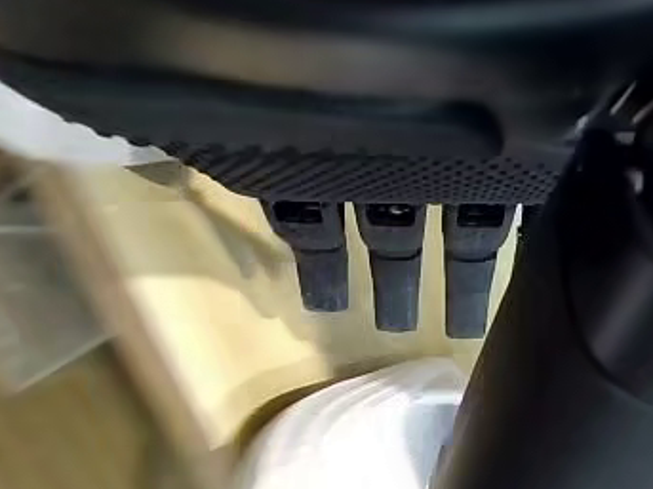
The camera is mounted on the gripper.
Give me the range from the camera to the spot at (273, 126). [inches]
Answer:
About 2.5 in.
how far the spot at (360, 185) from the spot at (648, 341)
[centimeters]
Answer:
The distance is about 4.9 cm.
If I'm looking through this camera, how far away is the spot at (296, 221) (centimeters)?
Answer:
Somewhere near 13.5 cm.
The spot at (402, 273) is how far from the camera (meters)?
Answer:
Approximately 0.164 m.
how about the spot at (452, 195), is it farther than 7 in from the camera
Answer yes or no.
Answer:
No.
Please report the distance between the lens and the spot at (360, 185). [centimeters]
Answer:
8.6 cm from the camera.
